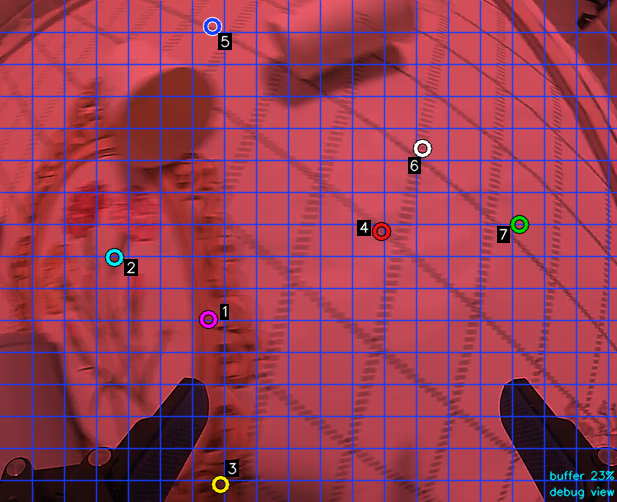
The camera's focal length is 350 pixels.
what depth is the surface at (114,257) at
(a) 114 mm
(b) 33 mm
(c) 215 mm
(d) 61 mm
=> (c) 215 mm
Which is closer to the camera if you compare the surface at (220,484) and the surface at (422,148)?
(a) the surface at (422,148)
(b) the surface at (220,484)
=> (b) the surface at (220,484)
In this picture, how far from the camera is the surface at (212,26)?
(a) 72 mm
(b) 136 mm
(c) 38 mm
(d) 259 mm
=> (d) 259 mm
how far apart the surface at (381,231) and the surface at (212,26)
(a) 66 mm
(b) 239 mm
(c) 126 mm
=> (b) 239 mm
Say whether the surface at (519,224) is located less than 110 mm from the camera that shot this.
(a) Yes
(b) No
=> (b) No
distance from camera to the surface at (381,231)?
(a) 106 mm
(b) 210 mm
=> (b) 210 mm
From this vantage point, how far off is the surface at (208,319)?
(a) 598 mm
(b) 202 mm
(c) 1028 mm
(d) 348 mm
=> (b) 202 mm
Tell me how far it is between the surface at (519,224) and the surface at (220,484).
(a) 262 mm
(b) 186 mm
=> (a) 262 mm
